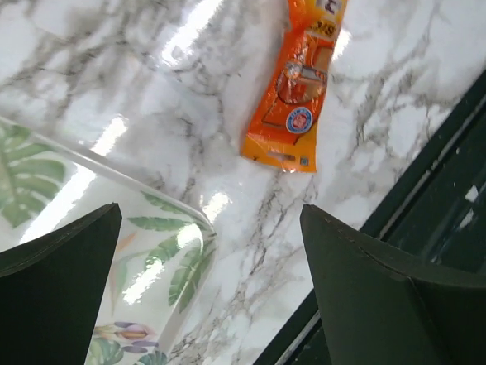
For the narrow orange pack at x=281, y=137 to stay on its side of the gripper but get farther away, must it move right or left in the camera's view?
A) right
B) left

A)

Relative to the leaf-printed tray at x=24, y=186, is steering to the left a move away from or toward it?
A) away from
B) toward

B)

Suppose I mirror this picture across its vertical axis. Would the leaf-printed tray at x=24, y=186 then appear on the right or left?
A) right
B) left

A)

